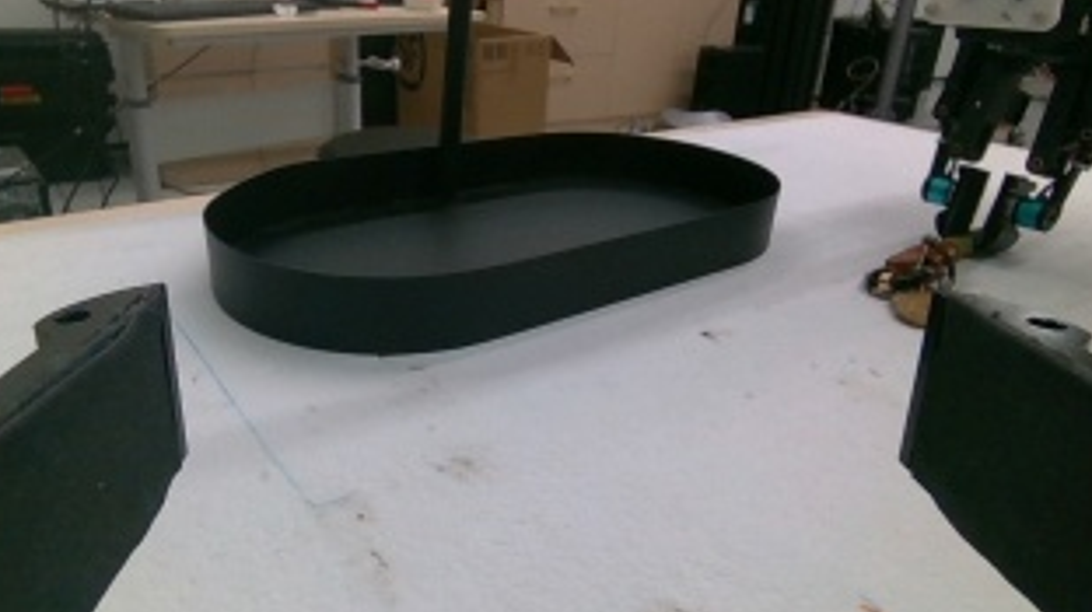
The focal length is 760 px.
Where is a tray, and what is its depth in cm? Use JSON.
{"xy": [400, 250], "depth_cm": 36.6}
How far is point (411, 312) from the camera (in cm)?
27.0
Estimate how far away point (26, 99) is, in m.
2.410
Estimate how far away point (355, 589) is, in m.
0.175
